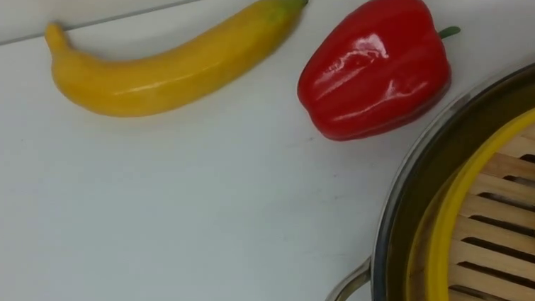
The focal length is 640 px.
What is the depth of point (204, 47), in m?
0.42
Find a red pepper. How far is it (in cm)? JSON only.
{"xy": [375, 74], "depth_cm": 37.2}
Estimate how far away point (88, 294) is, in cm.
42.8
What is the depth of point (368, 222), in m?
0.41
